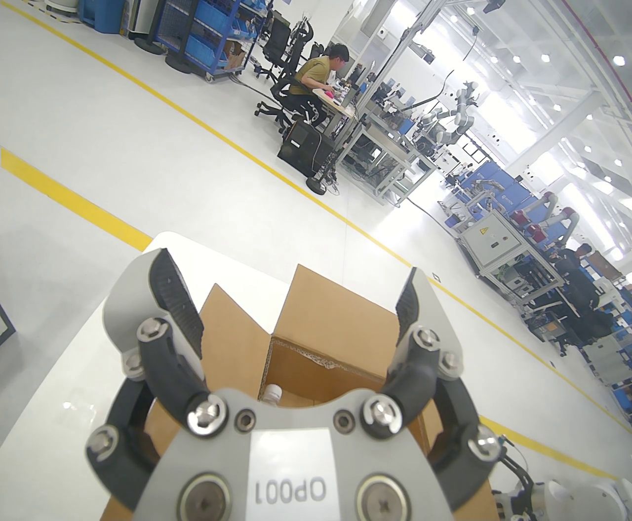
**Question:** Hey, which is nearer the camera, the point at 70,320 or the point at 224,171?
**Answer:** point at 70,320

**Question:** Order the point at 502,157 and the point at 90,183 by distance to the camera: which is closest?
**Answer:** point at 90,183

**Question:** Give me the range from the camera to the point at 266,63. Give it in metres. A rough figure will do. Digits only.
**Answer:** 4.6

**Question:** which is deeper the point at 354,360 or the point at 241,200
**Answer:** point at 241,200

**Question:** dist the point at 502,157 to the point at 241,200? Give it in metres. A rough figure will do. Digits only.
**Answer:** 7.4

